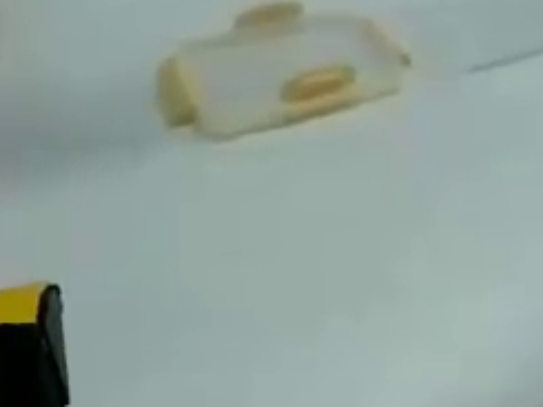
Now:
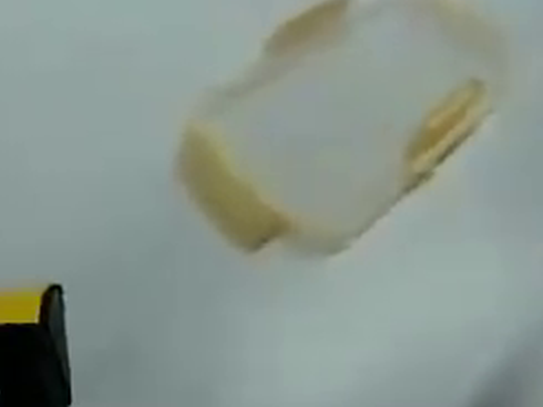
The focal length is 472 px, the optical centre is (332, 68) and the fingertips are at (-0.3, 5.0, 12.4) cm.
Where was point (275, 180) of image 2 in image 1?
[203, 95]
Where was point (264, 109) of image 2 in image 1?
[220, 58]
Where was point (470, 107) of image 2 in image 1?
[345, 85]
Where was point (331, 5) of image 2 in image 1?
[288, 7]
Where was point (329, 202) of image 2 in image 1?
[228, 115]
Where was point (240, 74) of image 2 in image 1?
[216, 35]
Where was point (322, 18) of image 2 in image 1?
[281, 14]
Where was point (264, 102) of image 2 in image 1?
[223, 54]
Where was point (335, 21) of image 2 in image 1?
[292, 19]
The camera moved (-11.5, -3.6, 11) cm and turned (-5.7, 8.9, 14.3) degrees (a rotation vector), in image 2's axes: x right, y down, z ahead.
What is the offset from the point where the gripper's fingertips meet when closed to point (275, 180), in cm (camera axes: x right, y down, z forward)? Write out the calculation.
Match in image 1: (203, 95)
Lens distortion: small
Without the rotation = (203, 95) rotated by (5.7, -8.9, -14.3) degrees = (127, 91)
Disparity in x = 127 - 275 = -148 px
Pixels from centre = 127 - 332 = -205 px
Depth = (focal length * move right - pixels from centre * move ahead) / disparity = (472 * (-11.5) - (-205) * 11) / (-148) = (-5428 - (-2255)) / (-148) = -3173 / (-148) = 21.4 cm
Right of the camera = (x - centre x) * depth / focal length = (275 - 332) * 21.4 / 472 = -2.6 cm
Down from the camera = (y - centre y) * depth / focal length = (180 - 68) * 21.4 / 472 = 5.1 cm
From the fingertips = (right, down, depth) - fingertips = (-2.6, 5.1, 21.4) - (-0.3, 5.0, 12.4) = (-2.3, 0.1, 9.0) cm
Between the fingers? no
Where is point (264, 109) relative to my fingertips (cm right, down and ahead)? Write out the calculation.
Match in image 1: (220, 58)
Lens distortion: small
Without the rotation = (220, 58) rotated by (5.7, -8.9, -14.3) degrees = (134, 49)
Disparity in x = 134 - 264 = -130 px
Pixels from centre = 134 - 332 = -198 px
Depth = (focal length * move right - pixels from centre * move ahead) / disparity = (472 * (-11.5) - (-198) * 11) / (-130) = (-5428 - (-2178)) / (-130) = -3250 / (-130) = 25.0 cm
Right of the camera = (x - centre x) * depth / focal length = (264 - 332) * 25.0 / 472 = -3.6 cm
Down from the camera = (y - centre y) * depth / focal length = (109 - 68) * 25.0 / 472 = 2.2 cm
From the fingertips = (right, down, depth) - fingertips = (-3.6, 2.2, 25.0) - (-0.3, 5.0, 12.4) = (-3.3, -2.8, 12.6) cm
Between the fingers? no
